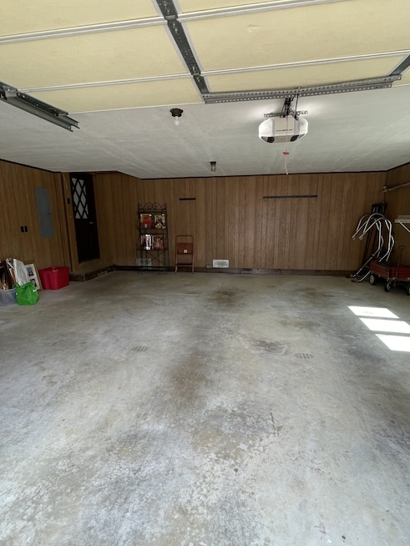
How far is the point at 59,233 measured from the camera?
6.38 m

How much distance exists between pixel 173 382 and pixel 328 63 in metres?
2.57

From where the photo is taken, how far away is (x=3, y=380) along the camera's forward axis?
248cm

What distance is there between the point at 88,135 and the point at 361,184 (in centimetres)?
577

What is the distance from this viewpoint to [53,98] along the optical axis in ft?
8.16

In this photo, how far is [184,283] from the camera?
622 cm

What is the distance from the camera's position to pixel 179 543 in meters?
1.18

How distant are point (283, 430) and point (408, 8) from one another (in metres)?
2.39

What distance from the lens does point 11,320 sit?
4.01 m

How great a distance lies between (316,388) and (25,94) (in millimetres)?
3385

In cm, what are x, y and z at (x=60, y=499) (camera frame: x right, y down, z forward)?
(-73, 115, 138)

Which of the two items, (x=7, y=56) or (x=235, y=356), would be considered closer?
(x=7, y=56)

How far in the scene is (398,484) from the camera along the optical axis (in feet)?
4.77

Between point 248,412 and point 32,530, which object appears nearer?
point 32,530

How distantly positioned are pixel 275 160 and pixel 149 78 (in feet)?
11.8

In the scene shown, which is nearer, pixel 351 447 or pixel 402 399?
pixel 351 447

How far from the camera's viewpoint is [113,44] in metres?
1.69

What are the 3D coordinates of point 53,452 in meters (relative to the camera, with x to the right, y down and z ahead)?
(-0.93, 1.10, 1.69)

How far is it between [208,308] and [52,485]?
3.15 meters

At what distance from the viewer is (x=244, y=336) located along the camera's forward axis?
3.37m

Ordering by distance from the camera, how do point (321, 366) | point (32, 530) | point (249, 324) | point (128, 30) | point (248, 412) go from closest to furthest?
point (32, 530), point (128, 30), point (248, 412), point (321, 366), point (249, 324)

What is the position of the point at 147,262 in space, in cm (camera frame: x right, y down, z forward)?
(-155, -25, 775)

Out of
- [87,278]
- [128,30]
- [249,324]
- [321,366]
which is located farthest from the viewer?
[87,278]
